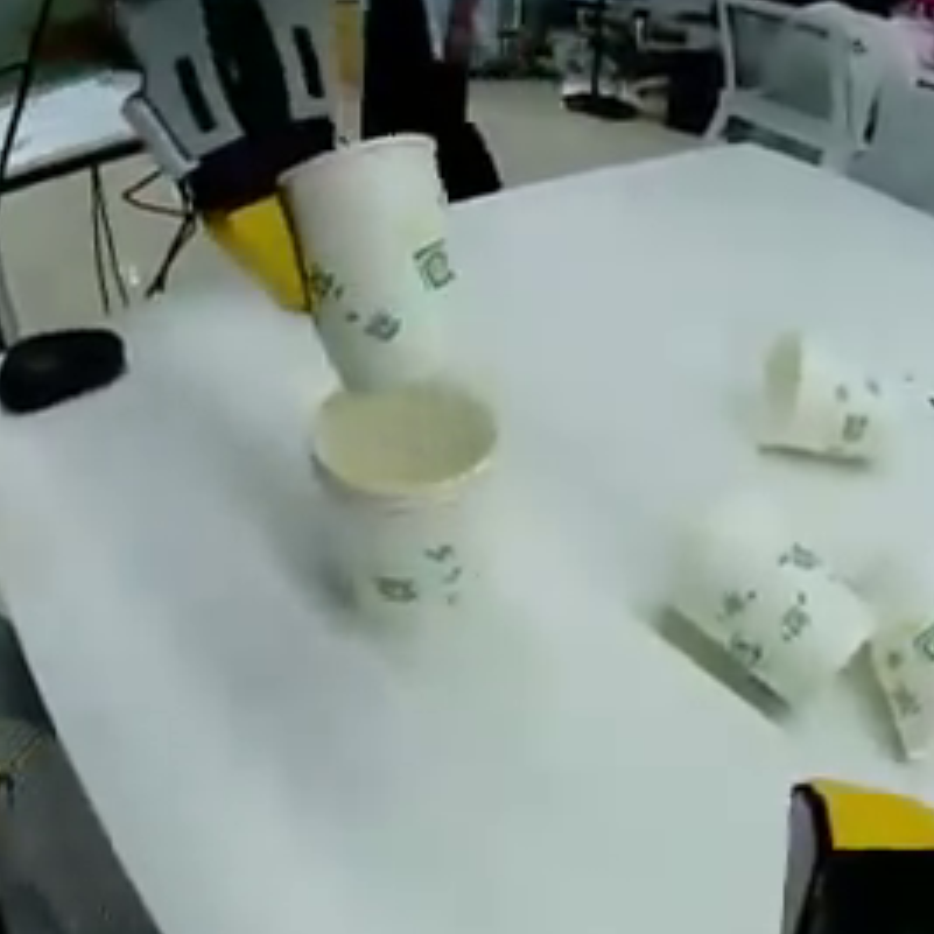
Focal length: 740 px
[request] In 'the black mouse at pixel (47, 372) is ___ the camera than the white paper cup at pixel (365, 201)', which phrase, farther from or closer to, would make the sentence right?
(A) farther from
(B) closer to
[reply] (A)
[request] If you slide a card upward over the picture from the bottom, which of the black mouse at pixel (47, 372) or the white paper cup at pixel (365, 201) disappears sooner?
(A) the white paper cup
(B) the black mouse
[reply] (B)
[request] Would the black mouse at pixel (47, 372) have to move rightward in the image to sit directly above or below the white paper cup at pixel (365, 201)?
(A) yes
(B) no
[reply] (A)
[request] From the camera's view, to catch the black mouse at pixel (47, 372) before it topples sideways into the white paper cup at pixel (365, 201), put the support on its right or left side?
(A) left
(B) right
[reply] (B)
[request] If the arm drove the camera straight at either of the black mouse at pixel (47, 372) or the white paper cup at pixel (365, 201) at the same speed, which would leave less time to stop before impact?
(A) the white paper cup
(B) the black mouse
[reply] (A)
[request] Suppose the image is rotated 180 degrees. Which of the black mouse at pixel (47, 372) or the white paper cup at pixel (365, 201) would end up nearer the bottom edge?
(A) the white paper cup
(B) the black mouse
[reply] (A)
